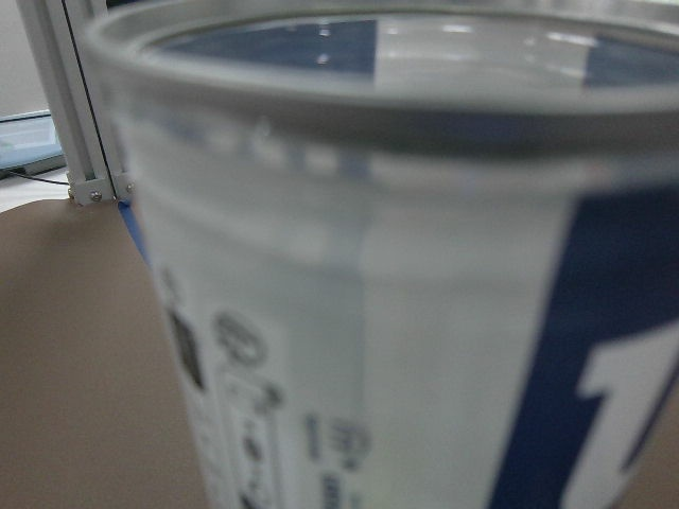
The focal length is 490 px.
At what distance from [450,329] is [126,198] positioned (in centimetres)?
40.4

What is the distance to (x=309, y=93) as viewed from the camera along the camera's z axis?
15.1cm

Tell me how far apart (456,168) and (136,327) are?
0.258 m

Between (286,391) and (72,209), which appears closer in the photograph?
(286,391)

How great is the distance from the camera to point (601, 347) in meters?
0.180

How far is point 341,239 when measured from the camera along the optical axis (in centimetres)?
14.1

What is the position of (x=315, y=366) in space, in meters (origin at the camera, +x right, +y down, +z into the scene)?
(-0.007, 0.031, 0.140)

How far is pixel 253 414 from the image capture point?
5.95 inches

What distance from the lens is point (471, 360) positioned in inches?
6.03

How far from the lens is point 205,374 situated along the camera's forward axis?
0.549ft

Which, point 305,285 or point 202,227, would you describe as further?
point 202,227

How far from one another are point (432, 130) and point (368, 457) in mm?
102

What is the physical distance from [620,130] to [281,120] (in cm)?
12.7

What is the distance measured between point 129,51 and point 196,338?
0.160m

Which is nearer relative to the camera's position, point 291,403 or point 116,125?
point 291,403

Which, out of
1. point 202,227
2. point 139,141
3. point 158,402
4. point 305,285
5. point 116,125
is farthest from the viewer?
point 116,125

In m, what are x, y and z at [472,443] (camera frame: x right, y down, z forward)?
(0.043, 0.060, 0.158)

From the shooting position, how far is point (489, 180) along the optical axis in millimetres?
156

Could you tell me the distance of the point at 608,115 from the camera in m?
0.181

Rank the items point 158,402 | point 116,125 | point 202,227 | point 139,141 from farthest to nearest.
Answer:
1. point 116,125
2. point 158,402
3. point 139,141
4. point 202,227

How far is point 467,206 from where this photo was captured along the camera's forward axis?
0.152 m

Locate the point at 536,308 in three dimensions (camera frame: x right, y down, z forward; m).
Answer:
(0.064, 0.017, 0.161)

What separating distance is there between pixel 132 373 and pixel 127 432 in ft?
0.139
